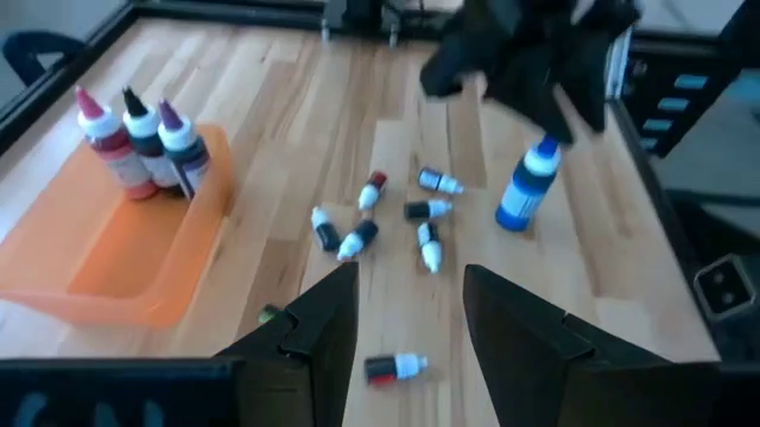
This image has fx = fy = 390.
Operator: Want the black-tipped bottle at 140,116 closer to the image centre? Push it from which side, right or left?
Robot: Left.
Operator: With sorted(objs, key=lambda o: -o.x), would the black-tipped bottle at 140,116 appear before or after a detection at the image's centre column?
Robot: After.
